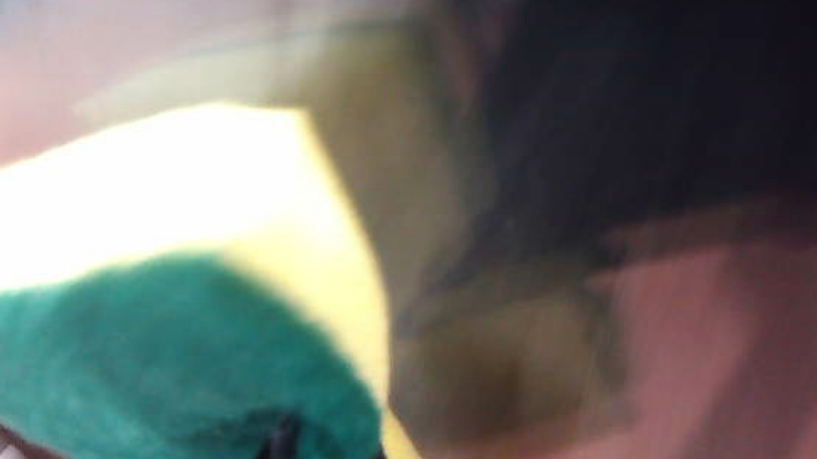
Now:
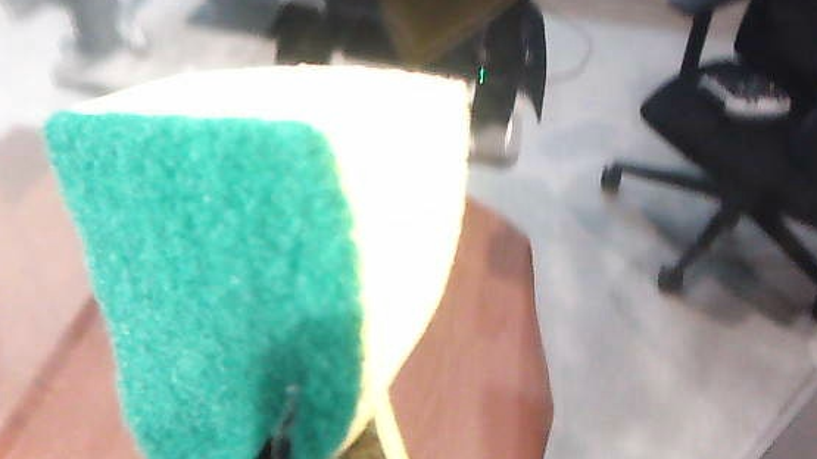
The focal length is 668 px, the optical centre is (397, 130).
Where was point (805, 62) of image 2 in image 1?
out of view
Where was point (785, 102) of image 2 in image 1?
out of view
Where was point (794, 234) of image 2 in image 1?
out of view
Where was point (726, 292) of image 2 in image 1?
out of view
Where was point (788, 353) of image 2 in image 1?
out of view
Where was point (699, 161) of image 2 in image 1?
out of view
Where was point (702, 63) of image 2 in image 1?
out of view
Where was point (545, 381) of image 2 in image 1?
out of view
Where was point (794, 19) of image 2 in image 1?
out of view
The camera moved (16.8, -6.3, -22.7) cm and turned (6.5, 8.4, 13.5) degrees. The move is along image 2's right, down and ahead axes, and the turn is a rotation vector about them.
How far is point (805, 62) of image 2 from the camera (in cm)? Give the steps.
Match in image 1: out of view, so can't triangulate
Depth: about 171.7 cm
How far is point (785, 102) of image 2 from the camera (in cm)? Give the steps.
Match in image 1: out of view, so can't triangulate
Depth: about 170.8 cm
